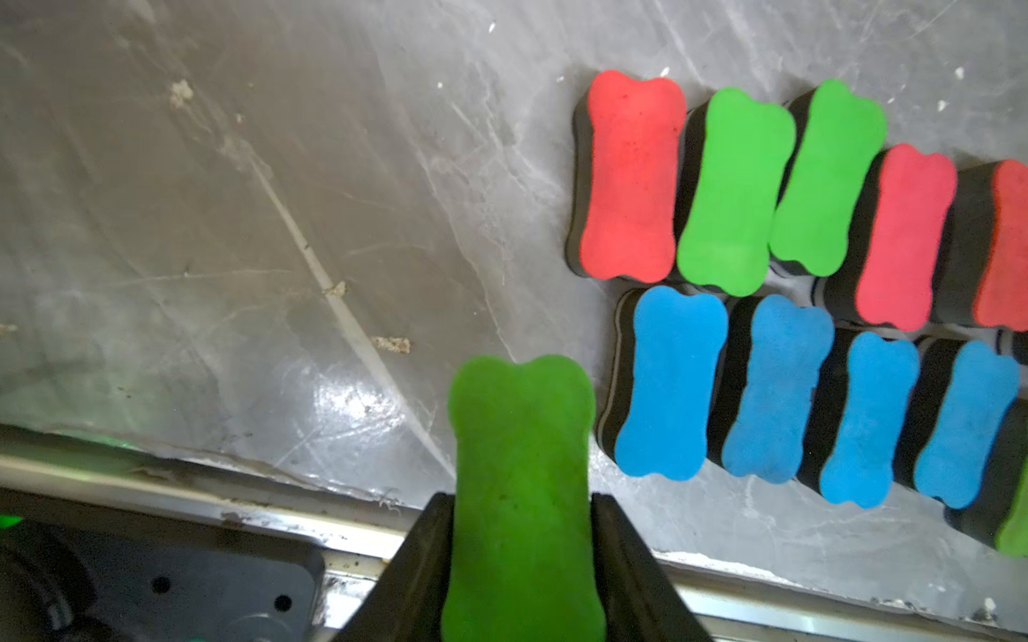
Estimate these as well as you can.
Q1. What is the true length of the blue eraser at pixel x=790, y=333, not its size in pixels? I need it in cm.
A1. 6.9 cm

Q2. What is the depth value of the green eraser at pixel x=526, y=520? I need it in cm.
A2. 8.8 cm

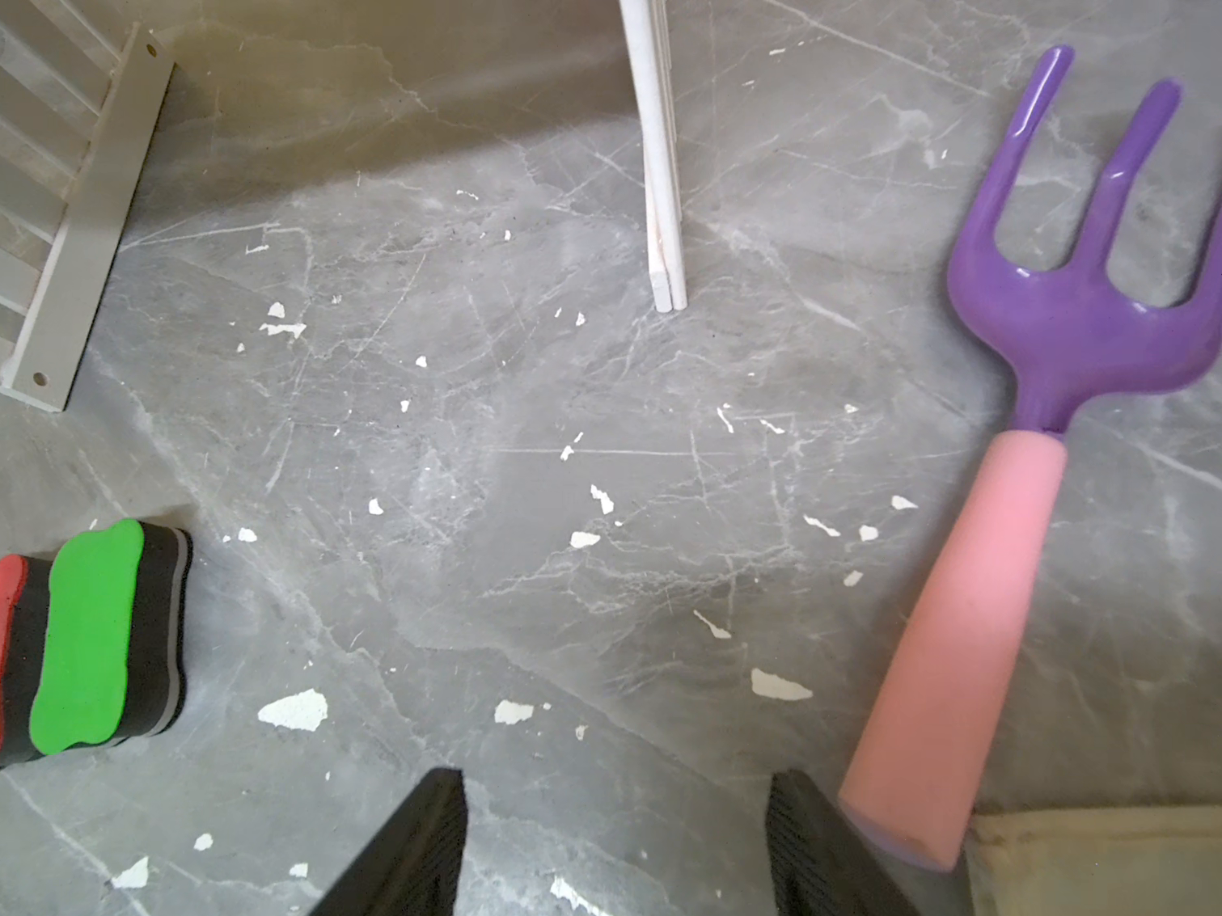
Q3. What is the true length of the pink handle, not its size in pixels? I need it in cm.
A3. 10.3 cm

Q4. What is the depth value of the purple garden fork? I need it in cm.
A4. 15.2 cm

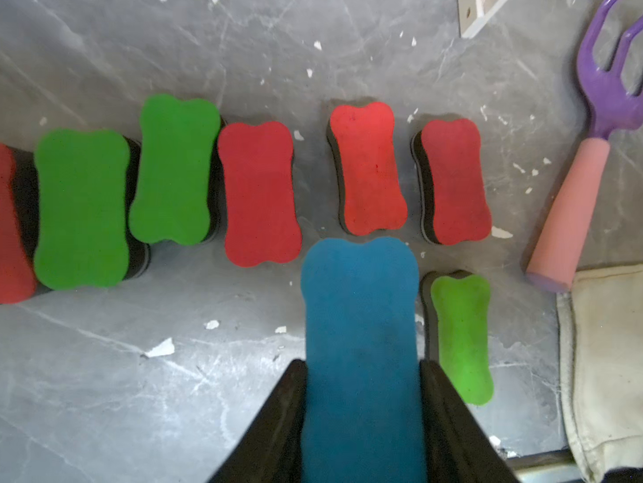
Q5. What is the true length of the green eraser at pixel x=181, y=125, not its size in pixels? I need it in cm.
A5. 6.8 cm

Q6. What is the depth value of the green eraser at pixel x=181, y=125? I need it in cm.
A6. 15.5 cm

